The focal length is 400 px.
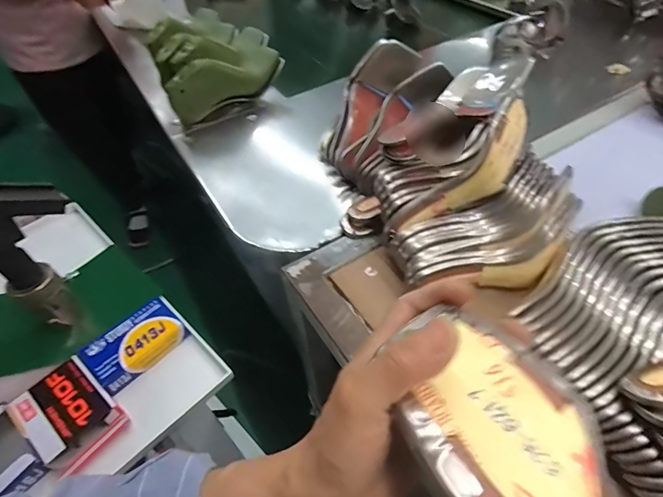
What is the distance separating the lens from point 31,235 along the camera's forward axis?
0.707 meters

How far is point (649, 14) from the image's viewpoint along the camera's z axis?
91.7cm

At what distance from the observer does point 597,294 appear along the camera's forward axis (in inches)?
15.84

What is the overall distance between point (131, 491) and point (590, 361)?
0.376 meters

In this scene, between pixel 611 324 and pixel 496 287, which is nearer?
pixel 611 324

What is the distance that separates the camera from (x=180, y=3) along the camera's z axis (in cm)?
108.2

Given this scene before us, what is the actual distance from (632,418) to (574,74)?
99.3 cm

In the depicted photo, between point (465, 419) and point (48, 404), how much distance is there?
19.55 inches

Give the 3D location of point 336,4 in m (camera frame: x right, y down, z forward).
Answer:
(0.019, -0.822, 1.329)

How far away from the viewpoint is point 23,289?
48.4 cm

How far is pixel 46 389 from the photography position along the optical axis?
47.6 cm

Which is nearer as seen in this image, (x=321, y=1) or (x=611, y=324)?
(x=611, y=324)

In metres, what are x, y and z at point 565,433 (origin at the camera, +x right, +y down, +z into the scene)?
(0.100, 0.079, 0.169)

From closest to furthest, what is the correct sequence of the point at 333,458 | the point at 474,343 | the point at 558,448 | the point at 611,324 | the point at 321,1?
the point at 558,448, the point at 333,458, the point at 474,343, the point at 611,324, the point at 321,1

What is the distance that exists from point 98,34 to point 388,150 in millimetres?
1148

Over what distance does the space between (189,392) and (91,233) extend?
17.40 inches

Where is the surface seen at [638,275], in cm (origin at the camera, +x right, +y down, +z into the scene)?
(30.5, 2.6, 39.2)

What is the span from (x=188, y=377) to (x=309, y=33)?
4.241ft

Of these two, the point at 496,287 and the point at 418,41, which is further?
the point at 418,41

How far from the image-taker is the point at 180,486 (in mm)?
235

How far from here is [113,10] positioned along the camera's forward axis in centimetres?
101.8

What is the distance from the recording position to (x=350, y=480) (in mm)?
192

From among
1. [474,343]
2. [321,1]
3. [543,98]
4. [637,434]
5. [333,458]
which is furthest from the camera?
[321,1]
